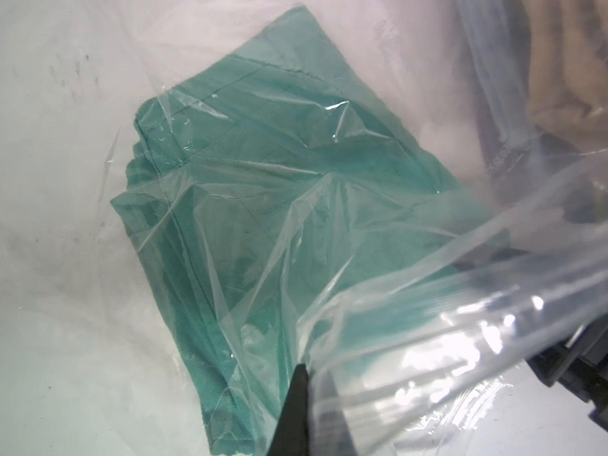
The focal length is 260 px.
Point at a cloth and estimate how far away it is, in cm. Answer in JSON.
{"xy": [266, 133], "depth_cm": 24.9}
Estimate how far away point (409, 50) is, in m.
0.273
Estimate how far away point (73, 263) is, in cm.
24.3
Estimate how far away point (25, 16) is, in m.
0.278
